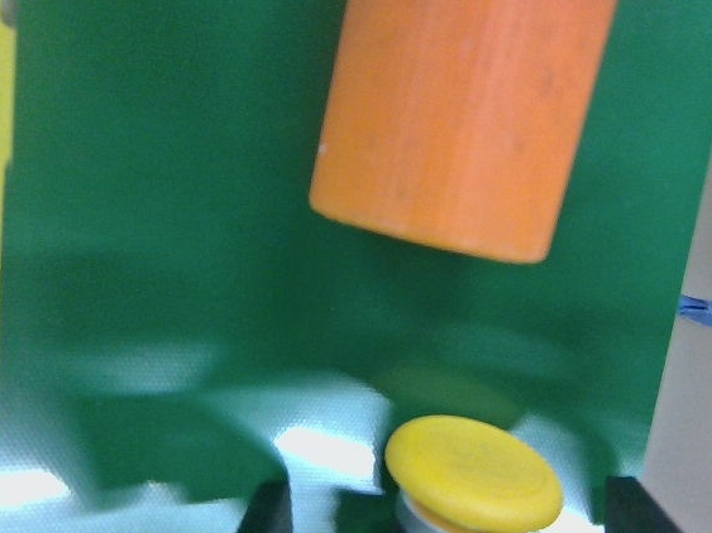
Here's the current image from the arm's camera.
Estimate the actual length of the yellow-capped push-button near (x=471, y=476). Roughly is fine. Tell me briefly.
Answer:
Probably 4 centimetres.
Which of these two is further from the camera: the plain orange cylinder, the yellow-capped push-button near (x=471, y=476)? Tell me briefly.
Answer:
That's the yellow-capped push-button.
